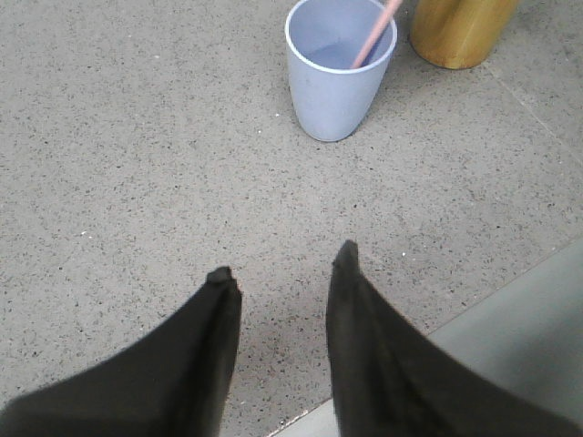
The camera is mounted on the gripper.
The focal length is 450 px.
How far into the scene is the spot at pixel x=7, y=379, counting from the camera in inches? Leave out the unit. 12.2
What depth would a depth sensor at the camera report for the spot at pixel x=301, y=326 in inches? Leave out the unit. 12.9
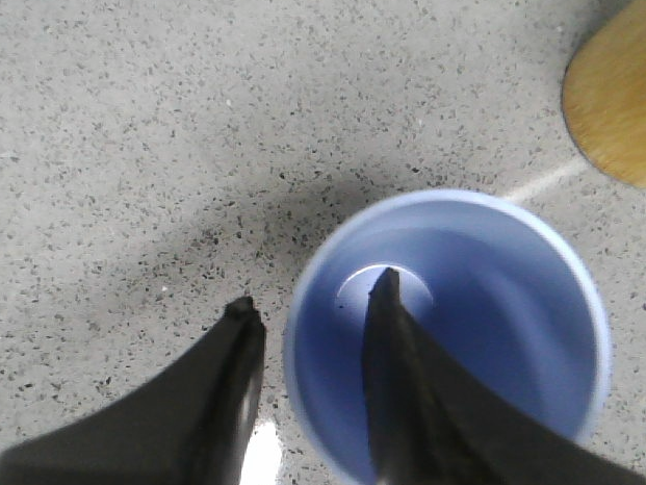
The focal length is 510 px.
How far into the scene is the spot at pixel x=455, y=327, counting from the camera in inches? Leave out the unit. 7.9
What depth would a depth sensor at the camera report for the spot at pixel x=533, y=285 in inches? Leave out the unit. 5.6
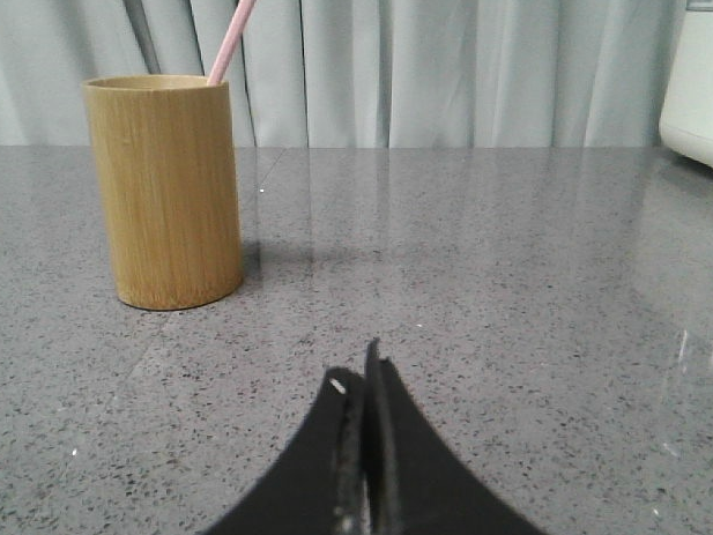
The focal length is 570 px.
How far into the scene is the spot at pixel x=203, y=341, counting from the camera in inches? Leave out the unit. 12.3
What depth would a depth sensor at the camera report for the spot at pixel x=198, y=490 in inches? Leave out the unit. 8.6
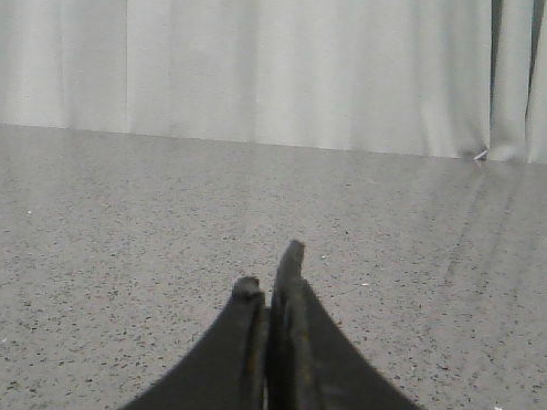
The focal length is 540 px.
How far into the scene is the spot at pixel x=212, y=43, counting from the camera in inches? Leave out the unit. 28.9
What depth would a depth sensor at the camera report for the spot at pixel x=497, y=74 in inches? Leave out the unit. 29.4
